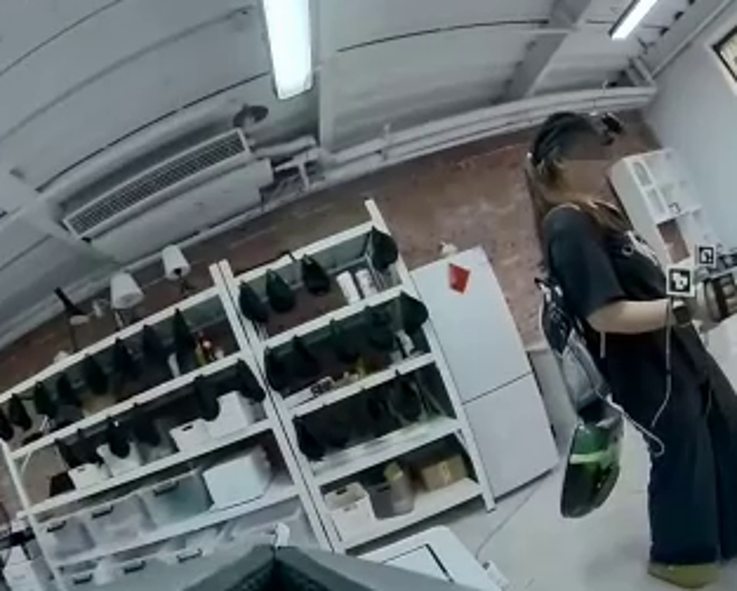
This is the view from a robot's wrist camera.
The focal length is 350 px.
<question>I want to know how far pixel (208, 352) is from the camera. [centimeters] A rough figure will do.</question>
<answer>Its depth is about 206cm.</answer>
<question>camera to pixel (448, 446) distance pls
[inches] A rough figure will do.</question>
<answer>Pixel (448, 446) sits about 89in away.</answer>
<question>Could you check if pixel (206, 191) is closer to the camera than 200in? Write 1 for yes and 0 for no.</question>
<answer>1</answer>
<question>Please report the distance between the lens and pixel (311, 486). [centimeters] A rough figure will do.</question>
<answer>Close to 180cm.</answer>
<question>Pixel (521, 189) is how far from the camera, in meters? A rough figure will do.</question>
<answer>Pixel (521, 189) sits about 3.20m away.</answer>
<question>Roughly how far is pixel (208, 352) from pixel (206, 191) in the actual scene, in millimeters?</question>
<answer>Straight line: 1093mm.</answer>
